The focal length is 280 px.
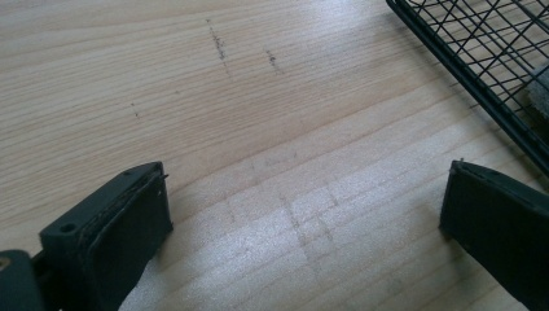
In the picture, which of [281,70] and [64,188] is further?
[281,70]

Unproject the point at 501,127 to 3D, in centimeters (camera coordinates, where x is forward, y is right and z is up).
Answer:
(10.6, 8.7, 1.0)

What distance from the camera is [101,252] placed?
0.184ft

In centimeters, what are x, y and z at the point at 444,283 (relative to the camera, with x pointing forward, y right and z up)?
(8.6, 5.3, -4.0)

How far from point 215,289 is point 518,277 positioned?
0.079 m

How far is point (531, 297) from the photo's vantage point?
0.203ft

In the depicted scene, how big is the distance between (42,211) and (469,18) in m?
0.196

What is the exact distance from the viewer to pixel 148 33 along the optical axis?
136mm

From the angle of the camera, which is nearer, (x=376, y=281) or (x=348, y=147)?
(x=376, y=281)

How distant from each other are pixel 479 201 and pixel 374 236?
0.032m

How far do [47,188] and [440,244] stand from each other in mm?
138

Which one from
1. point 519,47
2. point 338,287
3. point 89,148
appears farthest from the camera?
point 519,47

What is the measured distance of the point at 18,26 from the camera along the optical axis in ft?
0.455

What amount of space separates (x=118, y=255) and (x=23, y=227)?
6.0cm

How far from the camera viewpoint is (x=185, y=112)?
0.115 meters

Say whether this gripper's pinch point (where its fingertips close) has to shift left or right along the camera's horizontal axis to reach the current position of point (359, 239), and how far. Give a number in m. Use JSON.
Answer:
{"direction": "right", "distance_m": 0.018}

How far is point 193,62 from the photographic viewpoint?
0.127 metres

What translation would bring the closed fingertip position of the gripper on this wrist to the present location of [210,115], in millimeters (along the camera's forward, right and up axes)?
(2, -36, 23)

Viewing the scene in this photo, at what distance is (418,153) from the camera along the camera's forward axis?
0.348 ft

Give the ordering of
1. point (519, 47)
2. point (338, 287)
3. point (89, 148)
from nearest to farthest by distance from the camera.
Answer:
point (338, 287) → point (89, 148) → point (519, 47)

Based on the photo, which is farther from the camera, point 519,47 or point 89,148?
point 519,47

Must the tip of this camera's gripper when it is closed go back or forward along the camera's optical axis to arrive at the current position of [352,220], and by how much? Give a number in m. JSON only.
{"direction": "back", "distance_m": 0.018}

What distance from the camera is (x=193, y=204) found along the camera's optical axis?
0.321 feet

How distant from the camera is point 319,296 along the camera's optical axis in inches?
3.33

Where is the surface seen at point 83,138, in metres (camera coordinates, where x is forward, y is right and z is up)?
(0.110, -0.075, 0.007)

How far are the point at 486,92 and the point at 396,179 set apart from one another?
52mm

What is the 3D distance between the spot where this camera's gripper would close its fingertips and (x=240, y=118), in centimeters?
3.2
